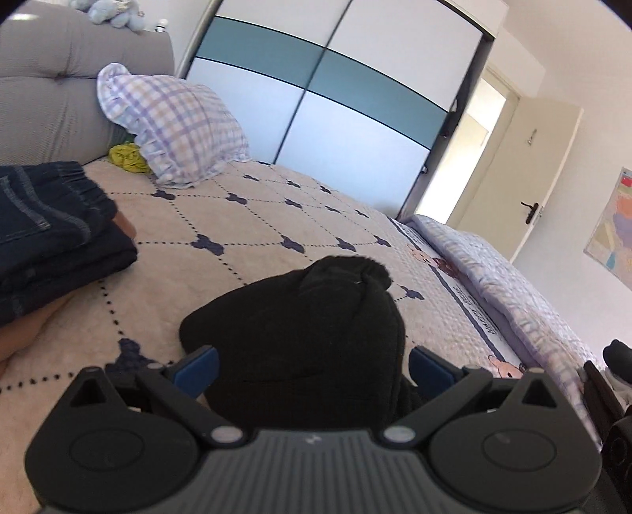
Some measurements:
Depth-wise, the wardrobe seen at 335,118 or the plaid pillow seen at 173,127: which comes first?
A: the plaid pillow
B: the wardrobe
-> A
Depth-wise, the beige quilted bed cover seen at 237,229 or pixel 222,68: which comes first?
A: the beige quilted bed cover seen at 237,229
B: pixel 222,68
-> A
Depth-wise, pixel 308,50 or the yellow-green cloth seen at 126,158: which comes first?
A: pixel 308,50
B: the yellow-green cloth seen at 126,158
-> B
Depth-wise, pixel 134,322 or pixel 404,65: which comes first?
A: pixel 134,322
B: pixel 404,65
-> A
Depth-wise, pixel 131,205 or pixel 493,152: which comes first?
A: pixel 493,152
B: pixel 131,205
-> B
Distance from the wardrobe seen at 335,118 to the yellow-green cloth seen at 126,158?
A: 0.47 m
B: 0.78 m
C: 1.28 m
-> C
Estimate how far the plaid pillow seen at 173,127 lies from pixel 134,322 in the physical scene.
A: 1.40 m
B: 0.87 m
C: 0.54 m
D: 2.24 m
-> C
